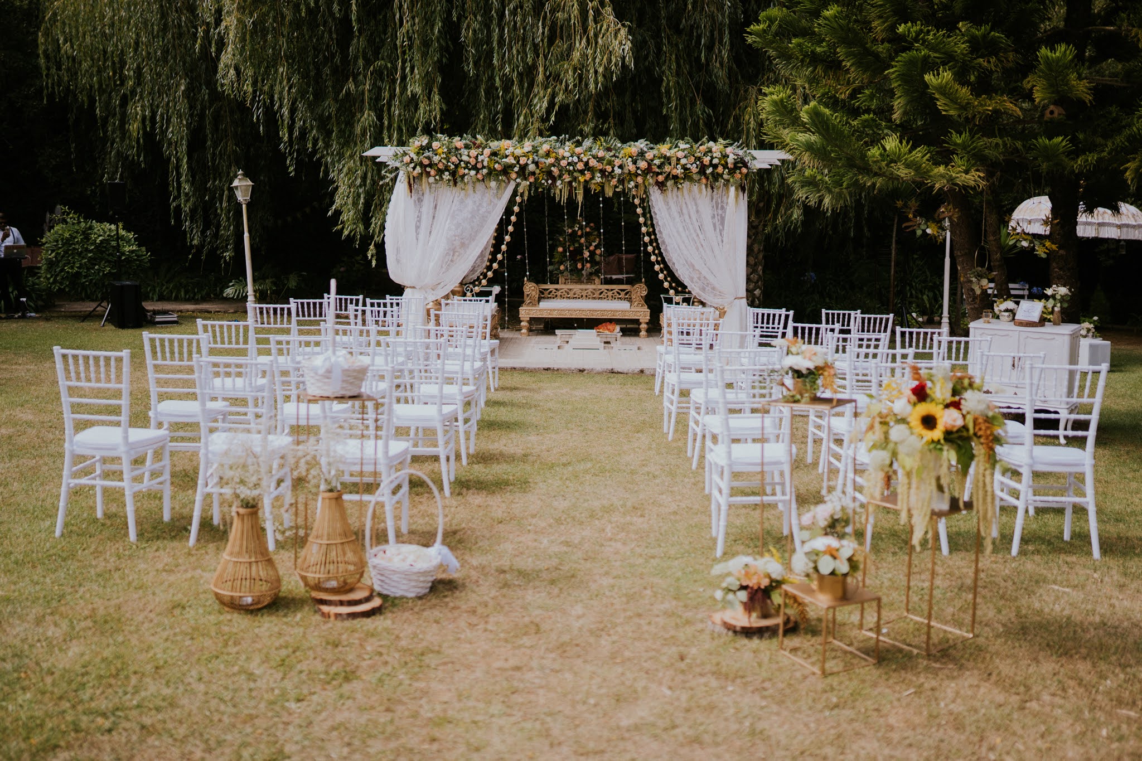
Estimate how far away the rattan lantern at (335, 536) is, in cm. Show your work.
Opposite edges: (341, 492), (310, 590)
Physical size ≈ 38.3 cm
Size in the image = √((341 - 310)² + (590 - 492)²) = 103 px
Focal length ≈ 1020 px
Depth = focal length × physical size / size in the image = 1020 × 38.3 / 103 = 379.3 cm
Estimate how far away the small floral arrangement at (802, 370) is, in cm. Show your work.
Opposite edges: (796, 338), (796, 402)
Physical size ≈ 26.0 cm
Size in the image = 402 - 338 = 64 px
Depth = focal length × physical size / size in the image = 1020 × 26.0 / 64 = 414.4 cm
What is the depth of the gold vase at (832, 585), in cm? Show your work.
Opposite edges: (812, 587), (847, 587)
Physical size ≈ 11.3 cm
Size in the image = 847 - 812 = 35 px
Depth = focal length × physical size / size in the image = 1020 × 11.3 / 35 = 329.3 cm
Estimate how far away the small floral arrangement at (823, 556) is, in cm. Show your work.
Opposite edges: (792, 557), (864, 554)
Physical size ≈ 23.2 cm
Size in the image = √((864 - 792)² + (557 - 554)²) = 72 px
Depth = focal length × physical size / size in the image = 1020 × 23.2 / 72 = 328.7 cm
